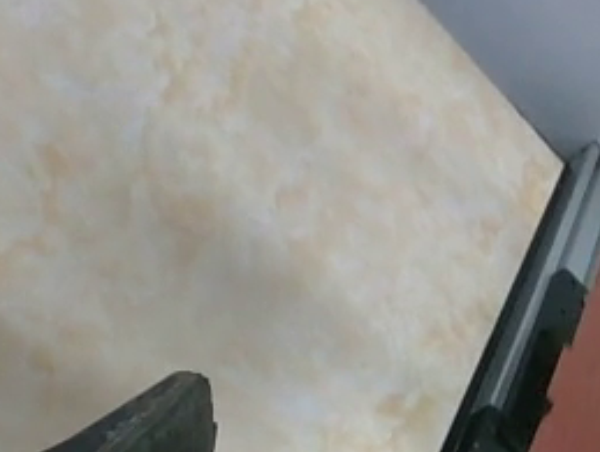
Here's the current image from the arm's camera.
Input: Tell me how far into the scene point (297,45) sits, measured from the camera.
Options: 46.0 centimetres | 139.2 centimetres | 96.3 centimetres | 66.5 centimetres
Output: 66.5 centimetres
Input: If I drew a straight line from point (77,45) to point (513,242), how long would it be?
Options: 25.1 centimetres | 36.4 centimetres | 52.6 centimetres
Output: 36.4 centimetres
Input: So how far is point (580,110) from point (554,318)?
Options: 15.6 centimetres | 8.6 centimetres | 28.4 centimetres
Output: 28.4 centimetres
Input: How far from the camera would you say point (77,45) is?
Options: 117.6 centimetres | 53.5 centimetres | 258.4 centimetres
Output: 53.5 centimetres
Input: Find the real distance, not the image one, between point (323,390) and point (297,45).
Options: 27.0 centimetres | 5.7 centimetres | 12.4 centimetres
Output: 27.0 centimetres
